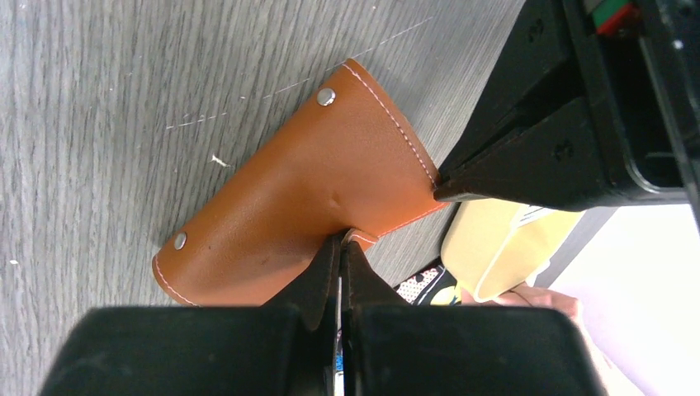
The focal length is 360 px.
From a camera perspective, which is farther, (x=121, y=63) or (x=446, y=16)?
(x=446, y=16)

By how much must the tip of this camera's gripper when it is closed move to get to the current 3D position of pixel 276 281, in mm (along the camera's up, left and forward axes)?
(-15, 26, 0)

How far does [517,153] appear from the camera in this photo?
3.54 inches

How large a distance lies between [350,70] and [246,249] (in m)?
0.075

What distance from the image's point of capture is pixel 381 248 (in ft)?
0.724

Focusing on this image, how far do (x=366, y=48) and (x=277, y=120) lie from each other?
4.0 cm

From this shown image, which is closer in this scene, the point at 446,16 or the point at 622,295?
the point at 446,16

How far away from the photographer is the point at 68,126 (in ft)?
0.311

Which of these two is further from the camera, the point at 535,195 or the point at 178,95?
the point at 178,95

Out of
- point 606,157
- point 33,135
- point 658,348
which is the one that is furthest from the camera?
point 658,348

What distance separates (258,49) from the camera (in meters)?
0.108

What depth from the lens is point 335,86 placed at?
12.1 centimetres

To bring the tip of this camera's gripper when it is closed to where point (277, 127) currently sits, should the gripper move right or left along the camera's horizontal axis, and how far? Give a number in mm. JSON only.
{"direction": "left", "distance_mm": 21}

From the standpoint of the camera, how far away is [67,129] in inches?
3.74

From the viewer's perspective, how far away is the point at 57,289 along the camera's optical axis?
4.86 inches

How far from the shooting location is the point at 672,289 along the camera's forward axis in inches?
18.93

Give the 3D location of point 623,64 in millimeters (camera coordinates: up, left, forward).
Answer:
(24, -49, 63)

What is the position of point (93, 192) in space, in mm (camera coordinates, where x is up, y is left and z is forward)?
(3, 78, 109)

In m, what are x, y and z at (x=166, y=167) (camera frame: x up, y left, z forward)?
(0.012, 0.059, 0.116)

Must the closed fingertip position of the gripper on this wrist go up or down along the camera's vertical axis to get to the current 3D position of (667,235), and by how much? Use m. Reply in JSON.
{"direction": "down", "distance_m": 0.027}

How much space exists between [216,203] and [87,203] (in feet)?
0.127

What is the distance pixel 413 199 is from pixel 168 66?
0.320 ft

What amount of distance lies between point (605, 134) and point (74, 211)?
5.50 inches

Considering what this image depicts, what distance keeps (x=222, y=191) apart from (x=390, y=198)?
0.064 meters

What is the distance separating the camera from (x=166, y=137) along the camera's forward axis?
110mm

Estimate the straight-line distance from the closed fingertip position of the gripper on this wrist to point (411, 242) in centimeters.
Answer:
9.8

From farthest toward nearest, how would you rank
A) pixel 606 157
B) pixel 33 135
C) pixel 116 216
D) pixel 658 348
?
pixel 658 348 > pixel 116 216 > pixel 33 135 > pixel 606 157
